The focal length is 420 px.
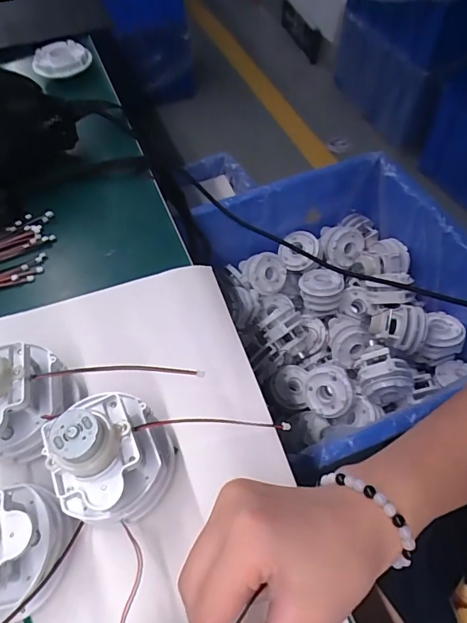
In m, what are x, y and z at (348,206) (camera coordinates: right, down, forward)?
(0.204, -0.186, 0.749)

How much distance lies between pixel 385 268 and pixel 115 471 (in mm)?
602

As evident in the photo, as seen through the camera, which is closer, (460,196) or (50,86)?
(50,86)

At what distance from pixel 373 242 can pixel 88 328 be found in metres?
0.57

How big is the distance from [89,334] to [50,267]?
0.09 metres

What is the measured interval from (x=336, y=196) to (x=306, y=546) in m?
0.65

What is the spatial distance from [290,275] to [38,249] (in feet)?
1.54

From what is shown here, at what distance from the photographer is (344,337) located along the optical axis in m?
0.64

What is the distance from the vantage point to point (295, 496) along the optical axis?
0.656 ft

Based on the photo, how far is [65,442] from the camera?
0.20m

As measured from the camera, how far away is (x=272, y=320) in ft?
2.16

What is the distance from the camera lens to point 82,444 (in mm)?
200

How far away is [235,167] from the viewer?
1.12 metres

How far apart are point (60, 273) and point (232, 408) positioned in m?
0.20

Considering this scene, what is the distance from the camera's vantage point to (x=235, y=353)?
0.32 m

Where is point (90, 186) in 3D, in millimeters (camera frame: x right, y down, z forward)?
(-140, -122, 415)

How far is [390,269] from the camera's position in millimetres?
708

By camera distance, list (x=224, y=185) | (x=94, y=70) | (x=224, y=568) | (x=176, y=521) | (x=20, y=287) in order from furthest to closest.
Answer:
(x=224, y=185) > (x=94, y=70) > (x=20, y=287) > (x=176, y=521) > (x=224, y=568)

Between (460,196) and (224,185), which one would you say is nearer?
(224,185)

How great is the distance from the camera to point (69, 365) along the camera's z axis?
0.32 meters

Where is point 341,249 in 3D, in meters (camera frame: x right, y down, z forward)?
(0.184, -0.106, 0.721)

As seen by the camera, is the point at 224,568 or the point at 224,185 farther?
the point at 224,185

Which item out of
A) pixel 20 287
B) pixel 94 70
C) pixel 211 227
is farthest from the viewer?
pixel 211 227
